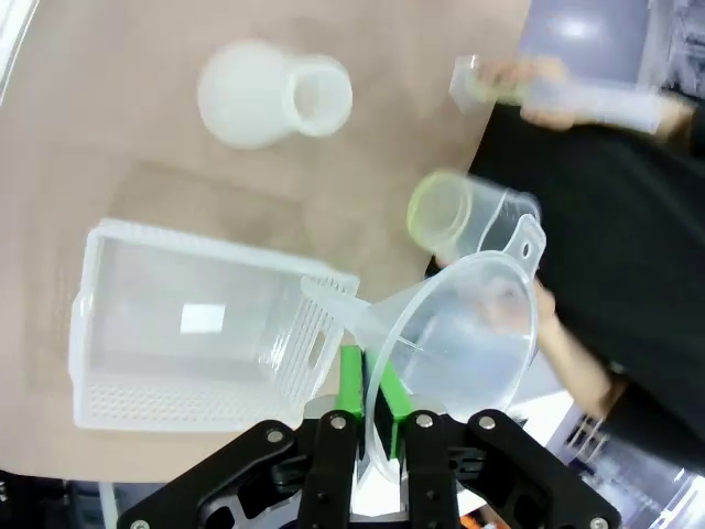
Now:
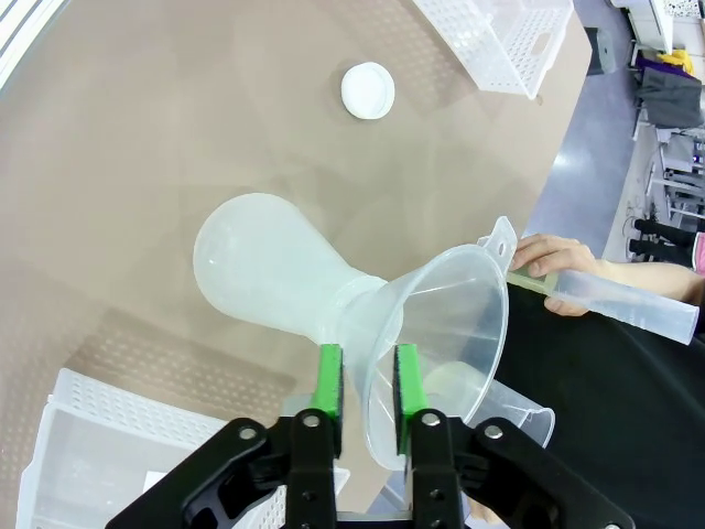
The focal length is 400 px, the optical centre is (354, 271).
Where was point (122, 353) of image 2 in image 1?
[151, 193]
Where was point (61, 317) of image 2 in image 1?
[96, 173]
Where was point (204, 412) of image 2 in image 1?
[226, 237]
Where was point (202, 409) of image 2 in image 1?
[223, 234]
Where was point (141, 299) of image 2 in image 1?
[161, 144]
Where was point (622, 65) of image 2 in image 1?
out of view
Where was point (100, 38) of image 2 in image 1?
out of view
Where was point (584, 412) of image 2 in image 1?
[581, 225]
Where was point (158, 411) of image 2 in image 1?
[184, 236]
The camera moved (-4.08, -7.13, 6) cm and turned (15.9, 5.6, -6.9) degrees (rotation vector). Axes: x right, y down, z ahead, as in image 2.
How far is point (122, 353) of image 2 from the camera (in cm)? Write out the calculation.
Match in image 1: (151, 193)
Lens distortion: too large to triangulate
Depth by eye ≈ 28.1 cm
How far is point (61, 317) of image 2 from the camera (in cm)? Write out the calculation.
Match in image 1: (96, 173)
Lens distortion: too large to triangulate
Depth by eye ≈ 24.5 cm
